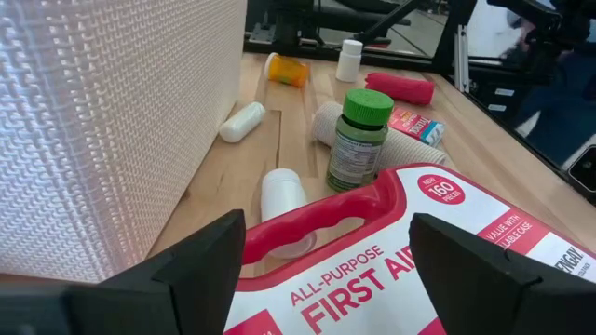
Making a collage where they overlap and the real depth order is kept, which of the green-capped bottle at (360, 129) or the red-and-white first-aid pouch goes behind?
the green-capped bottle

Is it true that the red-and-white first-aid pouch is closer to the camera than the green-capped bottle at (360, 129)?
yes

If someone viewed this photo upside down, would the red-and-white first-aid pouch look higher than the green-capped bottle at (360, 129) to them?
yes

